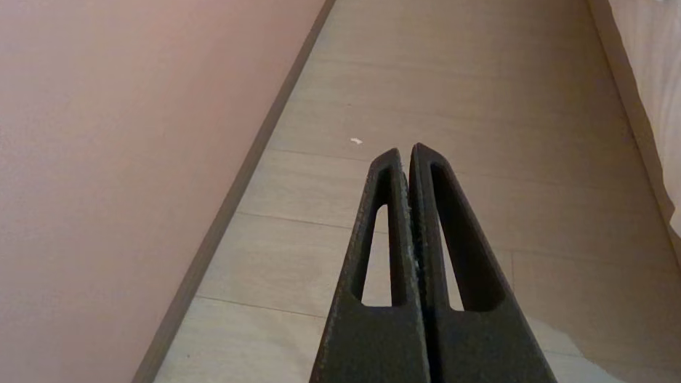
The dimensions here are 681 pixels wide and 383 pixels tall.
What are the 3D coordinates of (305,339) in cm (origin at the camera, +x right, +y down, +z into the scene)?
(-5.7, 24.9, 80.7)

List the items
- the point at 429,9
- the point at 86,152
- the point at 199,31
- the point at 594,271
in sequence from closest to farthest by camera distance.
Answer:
1. the point at 86,152
2. the point at 199,31
3. the point at 594,271
4. the point at 429,9

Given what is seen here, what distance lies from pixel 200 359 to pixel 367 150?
56.7 centimetres

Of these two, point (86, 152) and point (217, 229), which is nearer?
point (86, 152)

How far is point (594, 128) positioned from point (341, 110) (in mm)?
633

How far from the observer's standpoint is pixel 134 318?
0.707 meters

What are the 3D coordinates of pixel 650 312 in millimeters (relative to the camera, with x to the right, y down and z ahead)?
(549, 215, 810)

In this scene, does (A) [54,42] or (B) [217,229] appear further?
(B) [217,229]

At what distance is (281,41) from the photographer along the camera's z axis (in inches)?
45.33

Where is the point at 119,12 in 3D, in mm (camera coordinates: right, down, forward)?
(-267, -217, 586)

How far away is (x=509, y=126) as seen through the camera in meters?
1.152

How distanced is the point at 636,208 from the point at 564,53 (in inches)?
23.36

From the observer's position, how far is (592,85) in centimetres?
125.4

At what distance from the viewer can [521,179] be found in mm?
1035

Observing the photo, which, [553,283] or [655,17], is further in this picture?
[553,283]

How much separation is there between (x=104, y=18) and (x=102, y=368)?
449 millimetres

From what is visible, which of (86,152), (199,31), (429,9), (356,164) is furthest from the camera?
(429,9)

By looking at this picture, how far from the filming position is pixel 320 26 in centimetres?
146.2

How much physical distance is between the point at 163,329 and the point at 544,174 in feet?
2.723

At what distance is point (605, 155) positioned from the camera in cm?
107.5

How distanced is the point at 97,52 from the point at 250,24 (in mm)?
457

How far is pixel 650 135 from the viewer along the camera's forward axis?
3.375 feet

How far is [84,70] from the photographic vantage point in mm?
544
